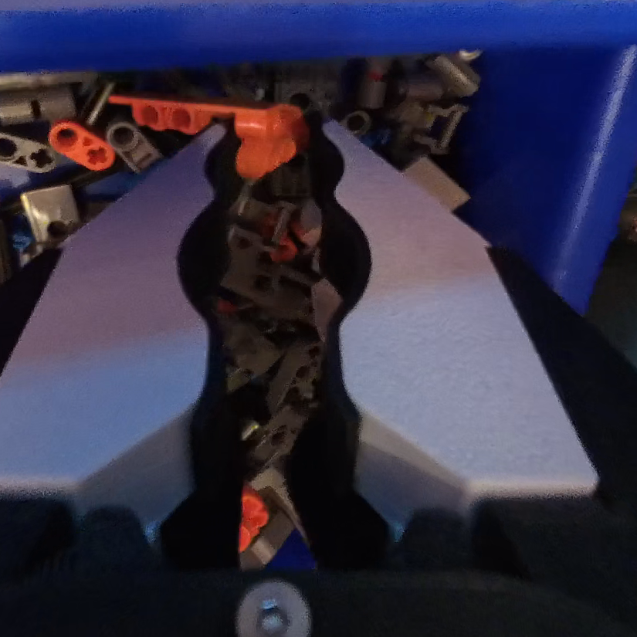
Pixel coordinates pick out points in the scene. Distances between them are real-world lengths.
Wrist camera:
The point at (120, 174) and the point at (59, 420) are 9 cm apart.
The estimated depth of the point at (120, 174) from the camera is 15 cm.
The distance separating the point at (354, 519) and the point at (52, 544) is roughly 15 cm.
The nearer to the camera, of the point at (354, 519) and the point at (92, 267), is the point at (92, 267).
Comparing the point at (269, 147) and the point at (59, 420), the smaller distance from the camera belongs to the point at (59, 420).
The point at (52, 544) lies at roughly 6 cm from the camera.
